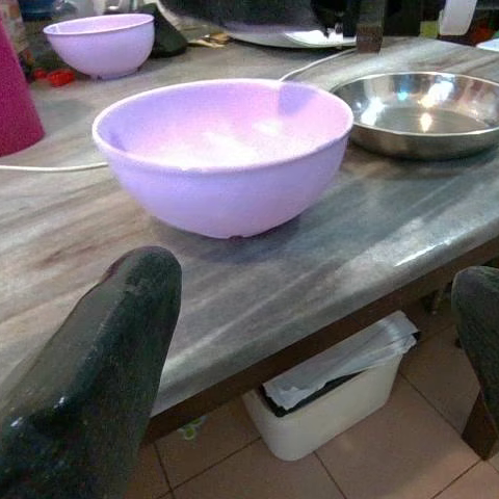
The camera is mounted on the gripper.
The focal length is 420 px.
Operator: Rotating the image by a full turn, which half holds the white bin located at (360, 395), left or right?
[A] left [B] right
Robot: B
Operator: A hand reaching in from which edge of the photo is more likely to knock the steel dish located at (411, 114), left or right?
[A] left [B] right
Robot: B
